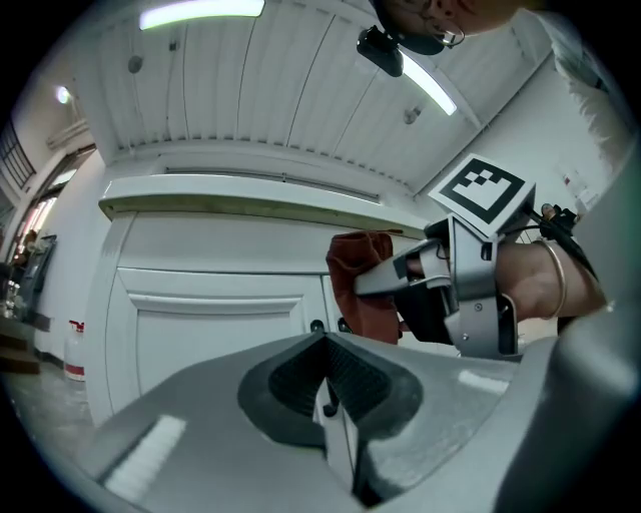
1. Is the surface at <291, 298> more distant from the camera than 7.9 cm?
Yep.
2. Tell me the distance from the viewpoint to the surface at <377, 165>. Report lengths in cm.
Roughly 236.9 cm from the viewpoint.
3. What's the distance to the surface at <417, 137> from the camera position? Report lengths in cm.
Its depth is about 181.8 cm.
